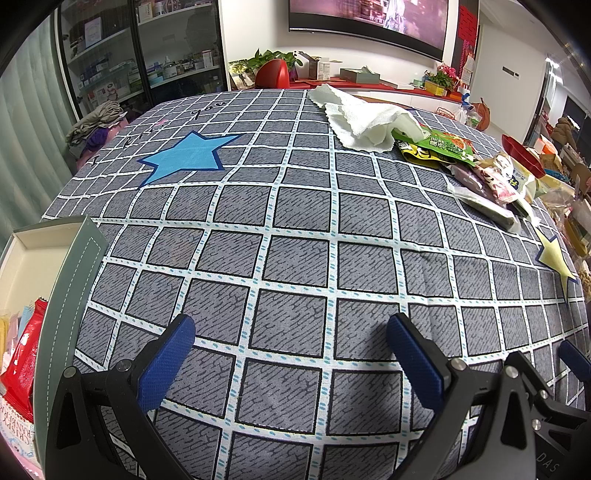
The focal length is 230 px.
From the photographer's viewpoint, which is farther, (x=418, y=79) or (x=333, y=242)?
(x=418, y=79)

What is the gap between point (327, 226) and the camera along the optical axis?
15.1 centimetres

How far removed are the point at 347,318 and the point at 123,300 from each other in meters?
0.142

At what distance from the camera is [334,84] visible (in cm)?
126.4

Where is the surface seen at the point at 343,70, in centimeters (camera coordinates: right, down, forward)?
(40.4, -143.7, 134.1)

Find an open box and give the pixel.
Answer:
[33,258]

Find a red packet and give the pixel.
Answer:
(20, 366)

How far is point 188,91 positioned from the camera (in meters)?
1.006

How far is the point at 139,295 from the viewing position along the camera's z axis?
4.74 inches

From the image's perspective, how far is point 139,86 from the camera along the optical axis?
31.13 inches

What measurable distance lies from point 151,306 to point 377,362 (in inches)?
5.28

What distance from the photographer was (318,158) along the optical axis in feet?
0.675

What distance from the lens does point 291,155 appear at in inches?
8.21

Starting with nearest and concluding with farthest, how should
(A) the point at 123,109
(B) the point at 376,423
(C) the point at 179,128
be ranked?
(B) the point at 376,423 < (C) the point at 179,128 < (A) the point at 123,109

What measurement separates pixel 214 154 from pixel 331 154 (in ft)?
0.402

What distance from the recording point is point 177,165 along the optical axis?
207 mm

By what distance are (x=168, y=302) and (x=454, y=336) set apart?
176 mm

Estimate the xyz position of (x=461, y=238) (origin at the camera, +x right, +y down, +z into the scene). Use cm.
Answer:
(13.7, -1.0, 14.6)
